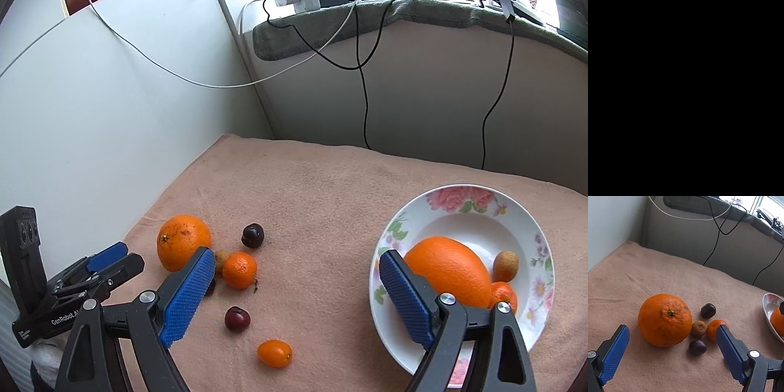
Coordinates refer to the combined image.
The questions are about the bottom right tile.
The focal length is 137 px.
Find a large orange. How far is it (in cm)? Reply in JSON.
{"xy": [665, 320], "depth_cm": 15.6}
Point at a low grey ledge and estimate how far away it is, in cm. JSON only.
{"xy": [720, 240], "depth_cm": 44.9}
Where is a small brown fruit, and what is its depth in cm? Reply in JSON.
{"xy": [698, 329], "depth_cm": 19.6}
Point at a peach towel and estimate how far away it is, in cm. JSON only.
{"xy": [653, 280], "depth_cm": 27.4}
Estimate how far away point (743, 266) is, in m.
0.495
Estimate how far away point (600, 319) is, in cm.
17.7
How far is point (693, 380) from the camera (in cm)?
14.8
